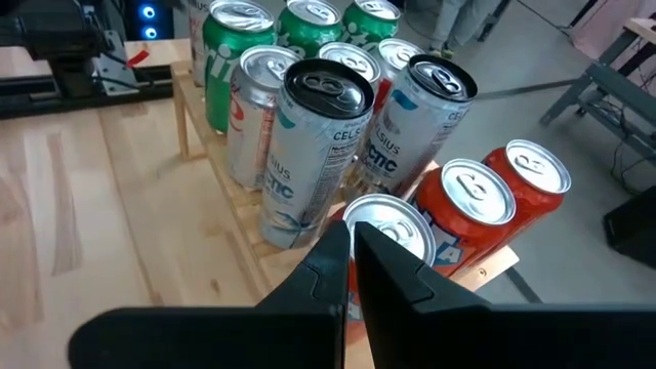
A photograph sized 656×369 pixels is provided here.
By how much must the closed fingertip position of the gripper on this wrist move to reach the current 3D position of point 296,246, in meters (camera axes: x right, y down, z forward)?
(-0.035, 0.037, 0.175)

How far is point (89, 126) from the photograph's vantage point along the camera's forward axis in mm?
518

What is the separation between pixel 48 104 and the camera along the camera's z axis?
505mm

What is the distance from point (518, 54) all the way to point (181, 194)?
3.643 meters

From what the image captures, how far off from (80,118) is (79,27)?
0.142m

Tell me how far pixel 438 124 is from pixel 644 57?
10.027 feet

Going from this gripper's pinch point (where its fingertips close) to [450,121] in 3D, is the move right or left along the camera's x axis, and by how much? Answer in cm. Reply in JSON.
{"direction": "right", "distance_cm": 7.7}

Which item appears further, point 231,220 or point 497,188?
point 231,220

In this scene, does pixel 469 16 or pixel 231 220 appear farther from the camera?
pixel 469 16

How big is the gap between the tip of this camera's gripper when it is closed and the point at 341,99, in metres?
0.102

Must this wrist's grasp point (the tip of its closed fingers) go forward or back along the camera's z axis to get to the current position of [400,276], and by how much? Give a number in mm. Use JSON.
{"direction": "back", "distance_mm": 41}

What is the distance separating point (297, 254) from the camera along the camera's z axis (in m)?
0.293

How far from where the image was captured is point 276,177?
226 millimetres

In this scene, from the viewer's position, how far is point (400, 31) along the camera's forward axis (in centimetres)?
289.5

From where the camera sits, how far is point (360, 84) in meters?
0.202

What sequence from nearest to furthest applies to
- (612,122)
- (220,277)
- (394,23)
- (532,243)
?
(394,23)
(220,277)
(532,243)
(612,122)

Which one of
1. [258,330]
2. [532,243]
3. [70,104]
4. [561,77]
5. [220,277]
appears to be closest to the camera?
[258,330]

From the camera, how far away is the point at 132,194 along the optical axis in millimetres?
467

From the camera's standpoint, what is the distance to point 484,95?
8.364ft

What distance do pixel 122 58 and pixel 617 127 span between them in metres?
2.884

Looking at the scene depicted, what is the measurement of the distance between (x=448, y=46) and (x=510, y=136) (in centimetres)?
112.8

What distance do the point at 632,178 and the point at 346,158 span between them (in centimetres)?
289.1

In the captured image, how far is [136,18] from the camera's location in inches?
62.57

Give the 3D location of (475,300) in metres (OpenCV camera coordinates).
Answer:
(0.027, 0.022, 0.060)

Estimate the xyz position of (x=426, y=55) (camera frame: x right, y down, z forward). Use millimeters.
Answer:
(76, -94, 249)

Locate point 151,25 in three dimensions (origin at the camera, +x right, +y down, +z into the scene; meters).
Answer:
(-0.875, -0.784, 1.654)

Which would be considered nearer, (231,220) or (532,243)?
(231,220)
